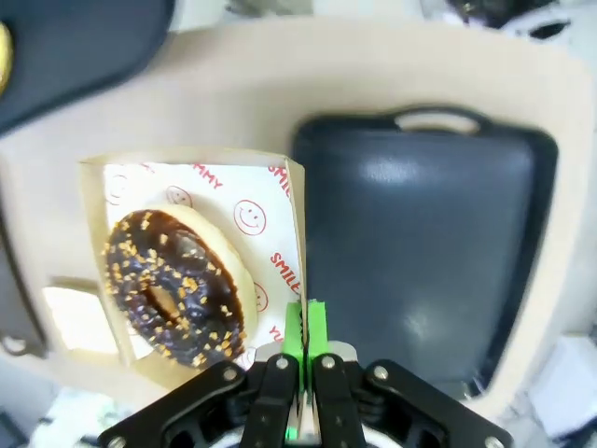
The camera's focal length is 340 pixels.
**Question:** Given the chocolate donut located at (174,286) and the surface at (438,219), return the one closer to the camera. Reply in plain English.
**Answer:** Closer: the chocolate donut located at (174,286)

**Question:** I need the depth offset of the surface at (43,79) relative to the surface at (111,189), please. Reply in plain English.
**Answer:** Looks like 15.0cm.

**Question:** Hey, which is nearer the camera, the surface at (383,78) or the cardboard box located at (201,183)? Reply in plain English.
**Answer:** The cardboard box located at (201,183) is the nearer one.

**Question:** What is the depth value of the surface at (440,275)? Reply in plain English.
**Answer:** Maybe 36.5cm.

**Question:** How far back from the lens is the surface at (29,279)? Reply in plain English.
**Answer:** 43.8cm, roughly.

